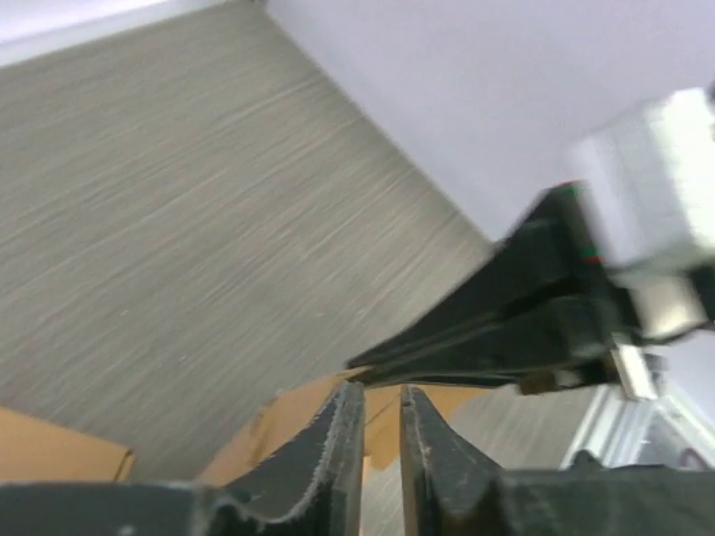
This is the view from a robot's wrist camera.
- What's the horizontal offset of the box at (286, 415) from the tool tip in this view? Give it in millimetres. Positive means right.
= -40
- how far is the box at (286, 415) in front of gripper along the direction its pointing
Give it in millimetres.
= 32
